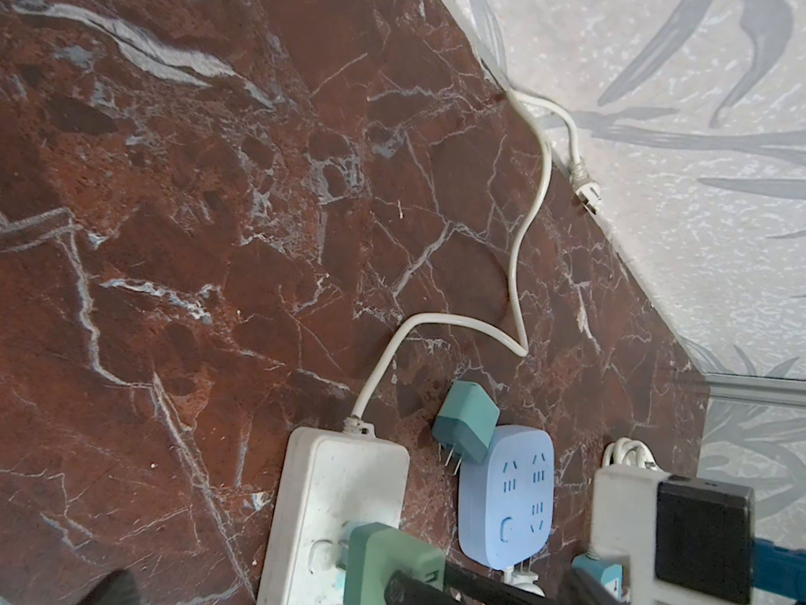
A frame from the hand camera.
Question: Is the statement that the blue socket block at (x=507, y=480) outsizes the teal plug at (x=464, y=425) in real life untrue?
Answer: no

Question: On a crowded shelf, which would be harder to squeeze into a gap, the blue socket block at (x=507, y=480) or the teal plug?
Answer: the blue socket block

